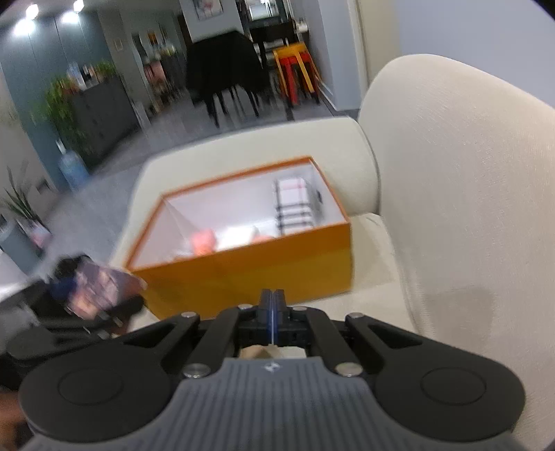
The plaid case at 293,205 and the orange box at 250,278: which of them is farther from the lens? plaid case
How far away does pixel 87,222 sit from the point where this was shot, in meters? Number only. 1.526
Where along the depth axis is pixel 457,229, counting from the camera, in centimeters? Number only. 24.6
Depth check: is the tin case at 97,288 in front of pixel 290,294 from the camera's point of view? Yes
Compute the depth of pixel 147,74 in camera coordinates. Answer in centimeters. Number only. 362.6
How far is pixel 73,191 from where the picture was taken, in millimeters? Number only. 2132
